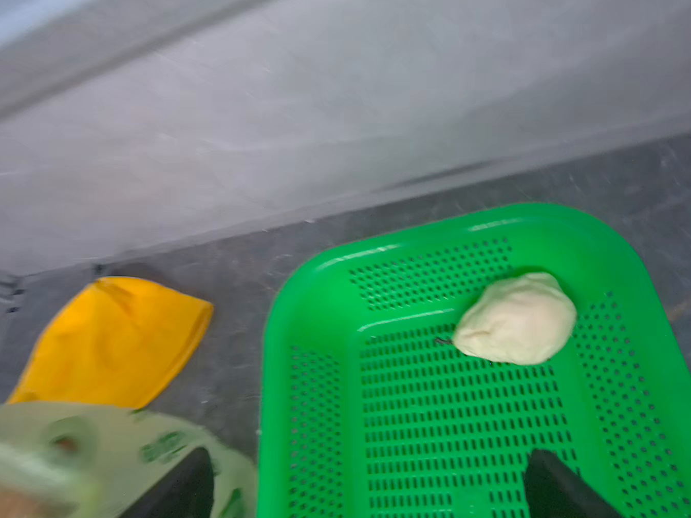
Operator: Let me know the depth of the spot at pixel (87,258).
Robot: About 571 mm
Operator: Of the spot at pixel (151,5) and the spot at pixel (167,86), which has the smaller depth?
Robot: The spot at pixel (151,5)
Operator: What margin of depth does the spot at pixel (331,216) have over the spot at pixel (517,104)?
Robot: About 127 mm
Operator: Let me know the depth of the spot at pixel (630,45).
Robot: About 253 mm
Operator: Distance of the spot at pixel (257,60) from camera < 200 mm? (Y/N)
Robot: N
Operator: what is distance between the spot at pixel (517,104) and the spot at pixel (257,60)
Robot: About 226 mm
